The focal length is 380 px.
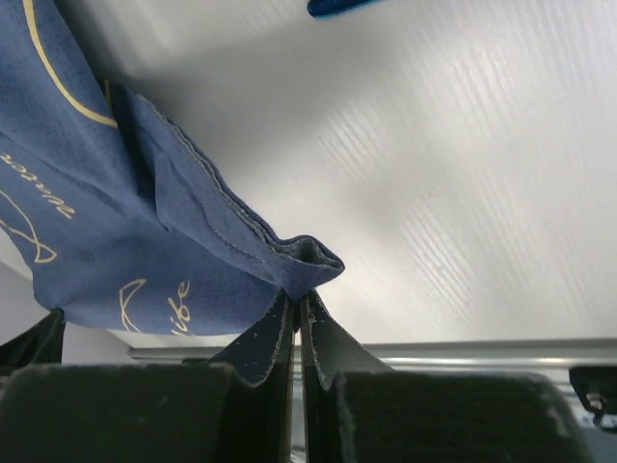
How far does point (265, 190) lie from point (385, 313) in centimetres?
16.6

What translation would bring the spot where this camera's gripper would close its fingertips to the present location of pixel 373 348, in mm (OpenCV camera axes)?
(75, 105, 267)

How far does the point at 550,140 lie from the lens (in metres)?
0.18

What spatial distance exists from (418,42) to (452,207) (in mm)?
103

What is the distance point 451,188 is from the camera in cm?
22.4

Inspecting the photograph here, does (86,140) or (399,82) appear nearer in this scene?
(399,82)

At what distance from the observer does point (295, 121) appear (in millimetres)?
222

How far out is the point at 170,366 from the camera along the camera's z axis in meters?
0.03

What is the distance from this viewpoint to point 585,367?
1.023 ft

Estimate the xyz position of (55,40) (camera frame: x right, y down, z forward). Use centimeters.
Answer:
(-13.7, -10.6, 20.3)

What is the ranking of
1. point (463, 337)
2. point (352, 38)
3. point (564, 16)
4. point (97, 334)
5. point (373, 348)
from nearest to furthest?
point (564, 16) < point (352, 38) < point (463, 337) < point (373, 348) < point (97, 334)

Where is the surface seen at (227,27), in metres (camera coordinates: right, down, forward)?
(-0.042, -0.107, 0.193)

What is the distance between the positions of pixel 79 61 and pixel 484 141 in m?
0.23

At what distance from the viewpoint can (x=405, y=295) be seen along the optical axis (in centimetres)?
32.1

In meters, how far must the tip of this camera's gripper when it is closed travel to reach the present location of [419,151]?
0.11

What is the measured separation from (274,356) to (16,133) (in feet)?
0.96

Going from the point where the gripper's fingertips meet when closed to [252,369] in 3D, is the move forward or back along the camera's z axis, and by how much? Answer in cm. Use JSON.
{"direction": "back", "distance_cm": 8.1}

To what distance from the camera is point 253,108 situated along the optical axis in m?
0.23

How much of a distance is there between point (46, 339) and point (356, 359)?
0.54 meters

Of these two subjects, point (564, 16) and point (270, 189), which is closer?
point (564, 16)

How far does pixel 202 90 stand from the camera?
0.741 feet

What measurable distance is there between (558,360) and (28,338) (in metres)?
0.60

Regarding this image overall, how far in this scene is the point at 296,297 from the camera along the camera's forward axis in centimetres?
12.2

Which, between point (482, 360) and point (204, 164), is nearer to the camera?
point (204, 164)

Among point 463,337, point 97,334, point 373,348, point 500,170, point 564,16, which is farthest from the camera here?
point 97,334

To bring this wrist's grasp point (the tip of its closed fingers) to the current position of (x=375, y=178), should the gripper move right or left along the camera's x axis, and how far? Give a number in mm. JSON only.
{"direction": "right", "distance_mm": 46}

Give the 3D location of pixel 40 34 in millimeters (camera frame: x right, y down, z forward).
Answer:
(-144, -108, 201)
